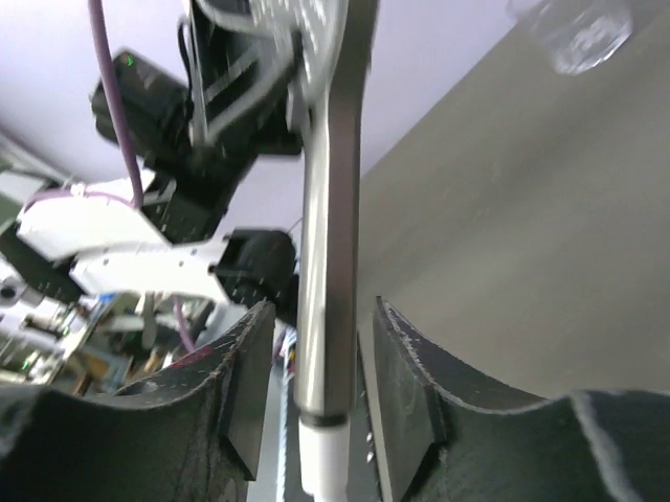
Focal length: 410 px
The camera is 26.0 centimeters above the table.
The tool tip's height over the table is 18.7 centimeters.
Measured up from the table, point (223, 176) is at 21.3 centimeters.
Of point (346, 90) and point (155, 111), point (346, 90) is lower.
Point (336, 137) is 21.2 centimeters above the table.
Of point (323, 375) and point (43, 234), point (43, 234) is higher.
